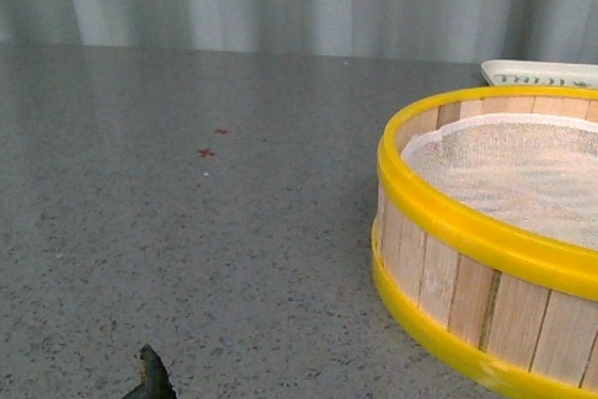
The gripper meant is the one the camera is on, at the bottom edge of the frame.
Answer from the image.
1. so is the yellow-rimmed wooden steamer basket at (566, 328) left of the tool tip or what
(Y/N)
N.
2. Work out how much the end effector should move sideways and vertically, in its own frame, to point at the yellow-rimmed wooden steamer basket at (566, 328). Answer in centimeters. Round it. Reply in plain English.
In the tool frame, pointing the fingers straight at the yellow-rimmed wooden steamer basket at (566, 328) calls for a shift of 6 centimeters to the right and 5 centimeters down.
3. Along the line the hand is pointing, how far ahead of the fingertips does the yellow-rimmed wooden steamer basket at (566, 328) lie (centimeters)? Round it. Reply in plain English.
The axial distance from the jaws to the yellow-rimmed wooden steamer basket at (566, 328) is 8 centimeters.
